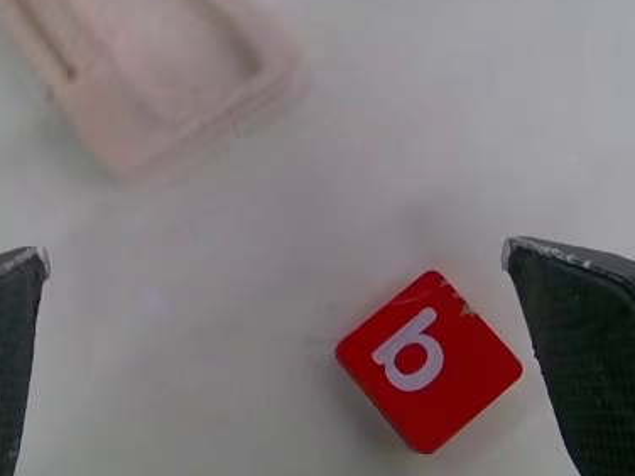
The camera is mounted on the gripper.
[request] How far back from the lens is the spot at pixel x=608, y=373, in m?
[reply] 0.082 m.
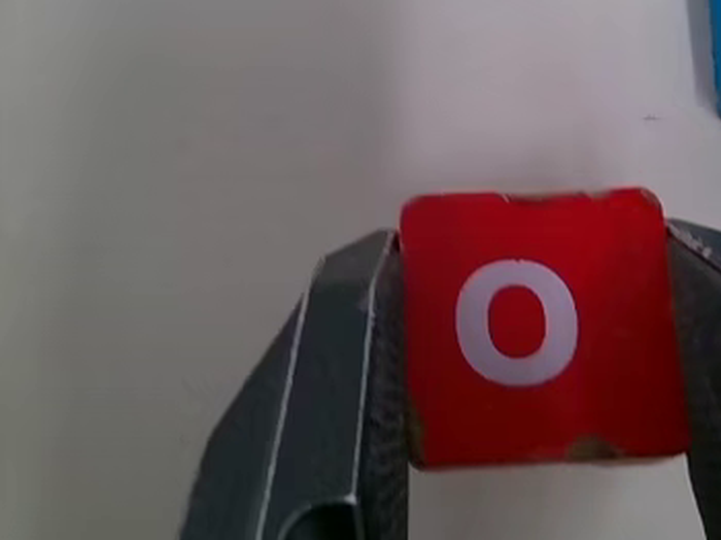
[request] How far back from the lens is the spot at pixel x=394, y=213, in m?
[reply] 0.117 m.
